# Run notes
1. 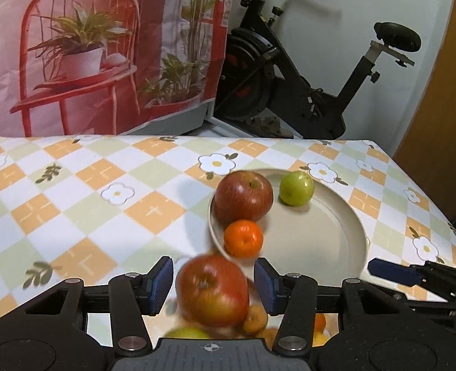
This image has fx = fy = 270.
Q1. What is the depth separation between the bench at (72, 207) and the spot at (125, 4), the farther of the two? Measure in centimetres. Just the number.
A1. 37.2

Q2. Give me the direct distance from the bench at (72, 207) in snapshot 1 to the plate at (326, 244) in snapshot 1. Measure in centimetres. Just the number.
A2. 31.8

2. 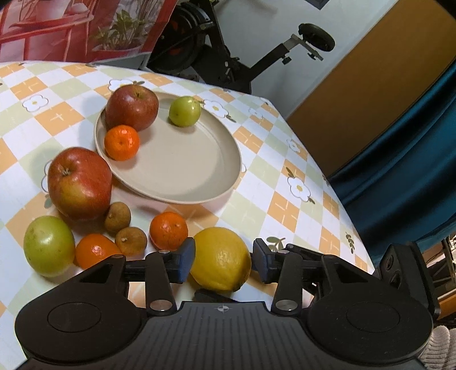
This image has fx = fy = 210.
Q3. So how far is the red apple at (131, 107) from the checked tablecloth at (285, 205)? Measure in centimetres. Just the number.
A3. 26.0

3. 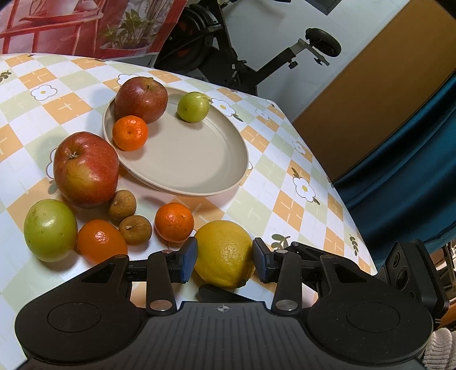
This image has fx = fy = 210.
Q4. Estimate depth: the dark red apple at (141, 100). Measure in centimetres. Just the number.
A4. 20.7

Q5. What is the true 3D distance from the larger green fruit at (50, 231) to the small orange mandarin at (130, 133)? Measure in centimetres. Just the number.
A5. 12.7

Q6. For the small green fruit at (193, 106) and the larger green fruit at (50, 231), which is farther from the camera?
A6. small green fruit

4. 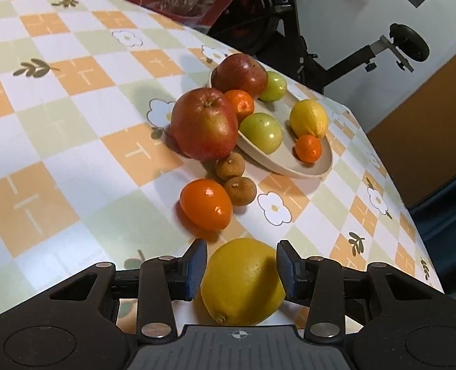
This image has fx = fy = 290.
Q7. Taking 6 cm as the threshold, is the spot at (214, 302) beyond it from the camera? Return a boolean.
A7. true

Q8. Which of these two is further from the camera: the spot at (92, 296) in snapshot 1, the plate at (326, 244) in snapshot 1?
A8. plate at (326, 244) in snapshot 1

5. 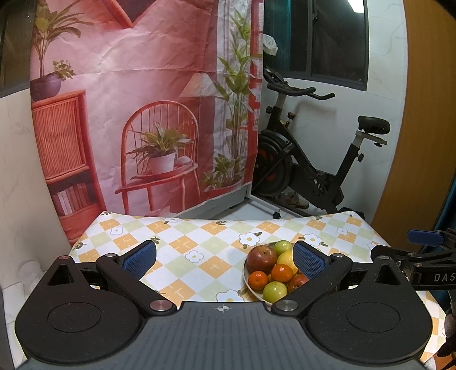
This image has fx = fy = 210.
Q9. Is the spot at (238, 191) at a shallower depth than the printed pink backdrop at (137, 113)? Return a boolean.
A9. false

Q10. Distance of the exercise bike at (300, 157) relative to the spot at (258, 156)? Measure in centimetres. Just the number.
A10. 32.4

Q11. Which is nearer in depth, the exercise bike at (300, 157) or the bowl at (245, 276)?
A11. bowl

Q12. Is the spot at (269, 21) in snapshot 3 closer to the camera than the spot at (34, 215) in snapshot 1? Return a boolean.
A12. false

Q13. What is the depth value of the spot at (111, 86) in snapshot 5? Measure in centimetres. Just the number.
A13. 64.0

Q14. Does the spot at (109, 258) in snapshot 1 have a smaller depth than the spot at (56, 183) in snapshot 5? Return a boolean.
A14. true

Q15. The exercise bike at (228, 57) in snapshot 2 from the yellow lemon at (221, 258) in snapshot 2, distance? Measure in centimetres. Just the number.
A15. 100.8

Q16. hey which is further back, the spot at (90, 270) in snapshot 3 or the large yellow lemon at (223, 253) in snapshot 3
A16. large yellow lemon at (223, 253) in snapshot 3

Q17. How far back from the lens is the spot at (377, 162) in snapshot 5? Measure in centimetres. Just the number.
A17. 117.9

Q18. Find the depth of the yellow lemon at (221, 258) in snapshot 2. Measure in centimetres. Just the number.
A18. 15.2

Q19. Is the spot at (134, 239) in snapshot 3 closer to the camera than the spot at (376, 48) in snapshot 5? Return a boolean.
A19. true

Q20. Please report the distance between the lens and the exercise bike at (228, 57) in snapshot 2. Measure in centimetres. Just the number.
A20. 87.5

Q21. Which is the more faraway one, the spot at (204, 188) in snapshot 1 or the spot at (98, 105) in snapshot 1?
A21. spot at (98, 105) in snapshot 1

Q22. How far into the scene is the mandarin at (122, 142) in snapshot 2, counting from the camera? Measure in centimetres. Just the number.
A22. 19.7

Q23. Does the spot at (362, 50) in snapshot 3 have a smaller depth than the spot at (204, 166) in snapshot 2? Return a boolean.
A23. false

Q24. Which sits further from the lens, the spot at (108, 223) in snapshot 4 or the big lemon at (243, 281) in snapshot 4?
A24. spot at (108, 223) in snapshot 4

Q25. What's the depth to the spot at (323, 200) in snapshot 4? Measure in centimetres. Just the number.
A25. 34.8

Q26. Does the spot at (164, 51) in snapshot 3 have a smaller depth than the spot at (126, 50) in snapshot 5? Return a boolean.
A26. false

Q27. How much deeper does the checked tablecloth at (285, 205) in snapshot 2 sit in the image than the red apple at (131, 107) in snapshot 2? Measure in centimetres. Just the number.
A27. 12.4

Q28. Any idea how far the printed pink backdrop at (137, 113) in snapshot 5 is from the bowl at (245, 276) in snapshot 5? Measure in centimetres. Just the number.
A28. 72.5

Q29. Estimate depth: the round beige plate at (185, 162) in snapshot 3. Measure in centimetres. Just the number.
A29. 25.6

